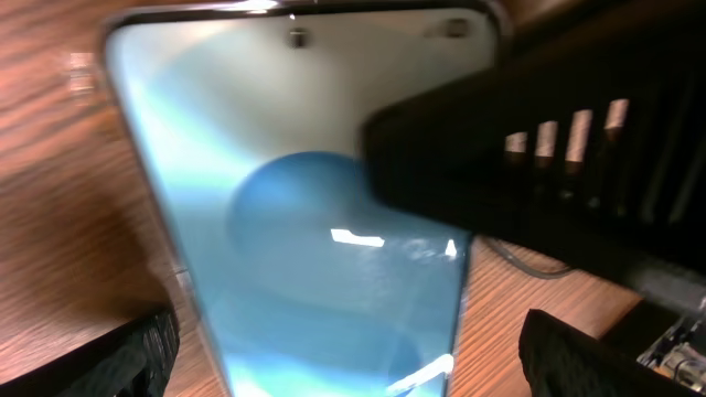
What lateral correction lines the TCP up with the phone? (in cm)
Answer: 2.0 left
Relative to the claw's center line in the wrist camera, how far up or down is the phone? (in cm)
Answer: 6.2 up
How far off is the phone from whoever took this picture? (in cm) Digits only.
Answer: 7.2
